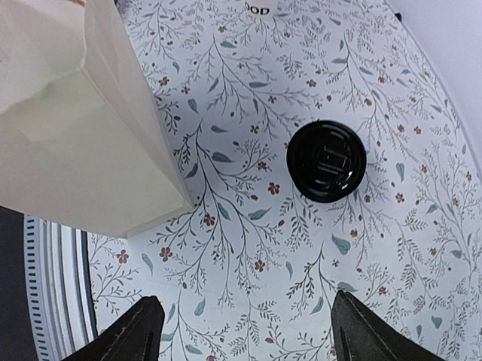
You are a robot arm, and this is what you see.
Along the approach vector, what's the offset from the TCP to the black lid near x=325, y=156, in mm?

203

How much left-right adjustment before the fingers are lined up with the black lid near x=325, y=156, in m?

right: 0.09

